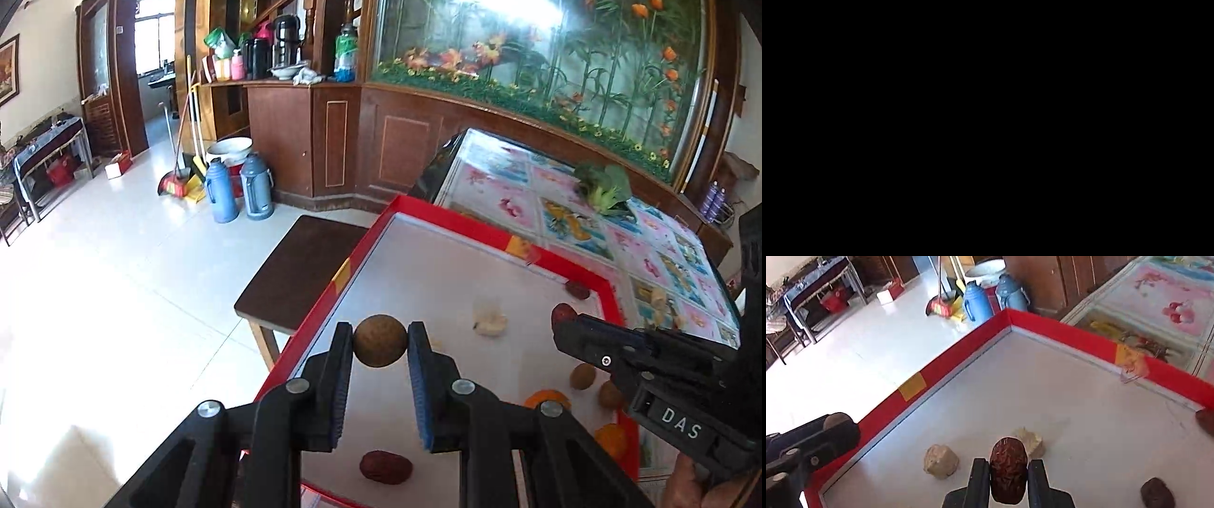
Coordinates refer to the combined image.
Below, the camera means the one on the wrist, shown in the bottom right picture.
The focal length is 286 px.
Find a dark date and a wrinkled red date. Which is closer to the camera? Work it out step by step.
Dark date: pixel (1158, 498), depth ≈ 13.7 cm
Wrinkled red date: pixel (1008, 471), depth ≈ 11.6 cm
Compare the depths: 11.6 < 13.7
Closer: wrinkled red date
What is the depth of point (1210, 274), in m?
0.32
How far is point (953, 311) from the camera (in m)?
2.11
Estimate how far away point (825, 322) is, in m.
3.21
